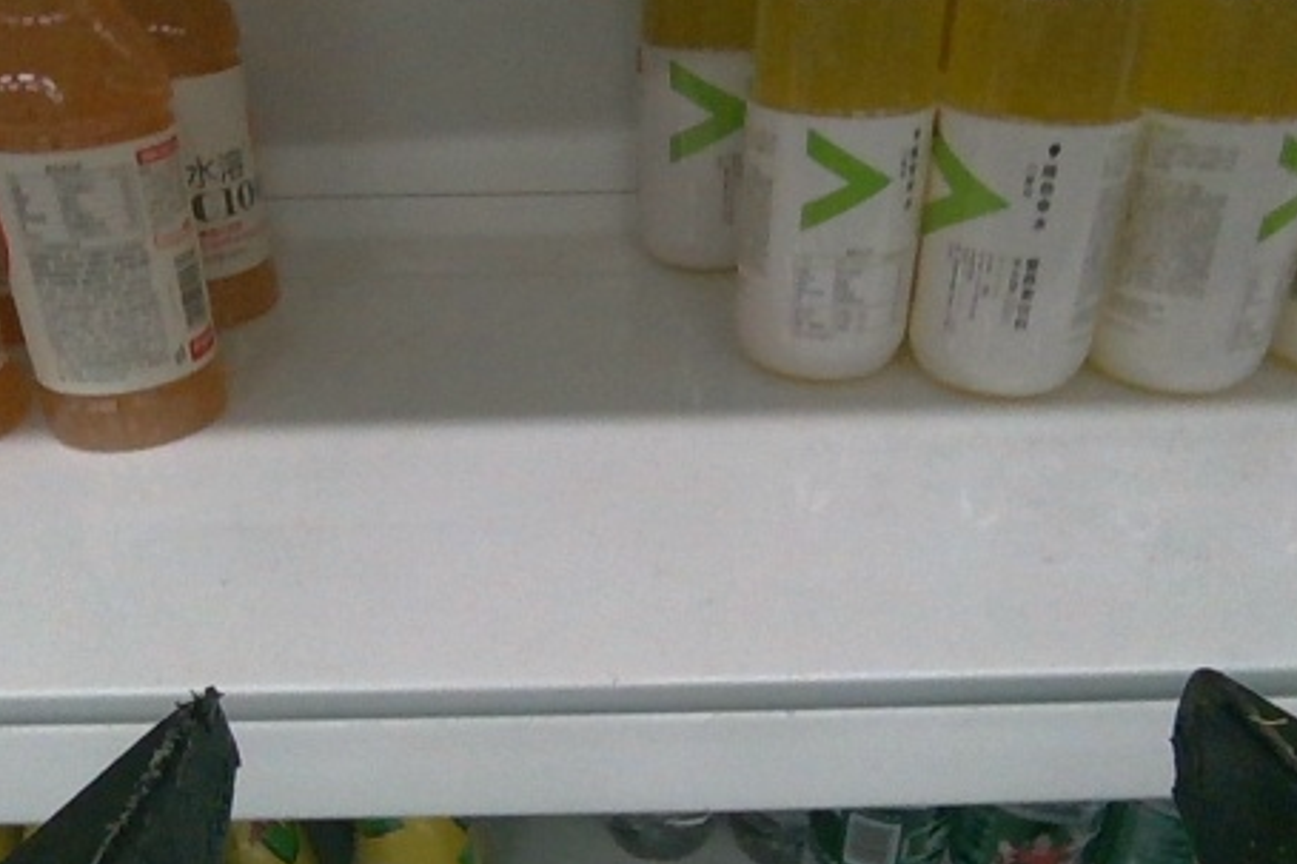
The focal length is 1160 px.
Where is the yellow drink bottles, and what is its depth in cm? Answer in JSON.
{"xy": [1024, 121], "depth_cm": 36.8}
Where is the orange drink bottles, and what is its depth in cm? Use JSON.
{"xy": [24, 178], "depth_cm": 34.5}
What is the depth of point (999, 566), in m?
0.339
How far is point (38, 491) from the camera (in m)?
0.377
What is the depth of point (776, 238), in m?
0.406
